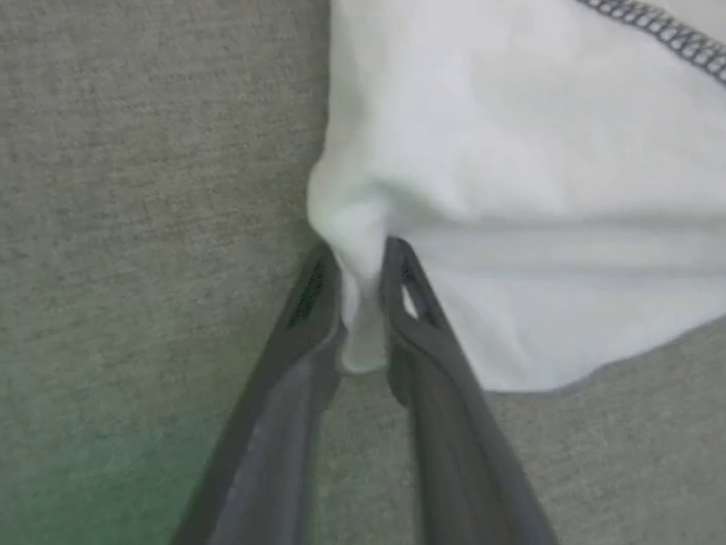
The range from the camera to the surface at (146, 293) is 0.097m.
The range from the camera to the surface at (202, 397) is 0.097m.
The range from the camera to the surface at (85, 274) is 0.097m.
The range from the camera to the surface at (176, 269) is 0.099m.
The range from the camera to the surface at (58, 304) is 0.095m.
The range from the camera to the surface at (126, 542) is 0.096m.
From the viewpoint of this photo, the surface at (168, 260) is 0.098m away.
